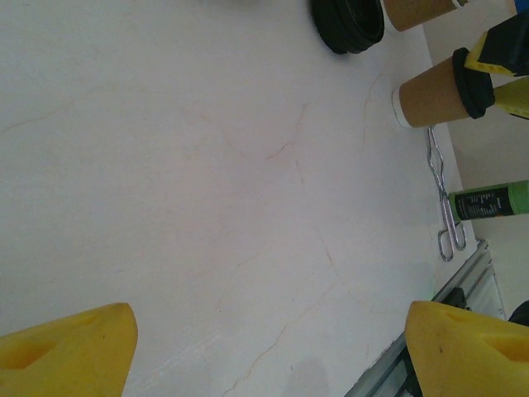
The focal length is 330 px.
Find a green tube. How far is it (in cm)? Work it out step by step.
Pixel: (506, 198)
Endpoints: (488, 186), (492, 216)
Size in pixels = √((492 − 488)² + (216 − 186)²) = 30 px
Actual size ≈ 4.6 cm
Distance from the camera = focal length × actual size / size in pixels = 330 × 4.6 / 30 = 50.6 cm
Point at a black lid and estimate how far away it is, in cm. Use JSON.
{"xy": [350, 25], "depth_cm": 32.6}
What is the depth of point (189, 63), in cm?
23.1
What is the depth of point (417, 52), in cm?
55.0
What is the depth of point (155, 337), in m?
0.18
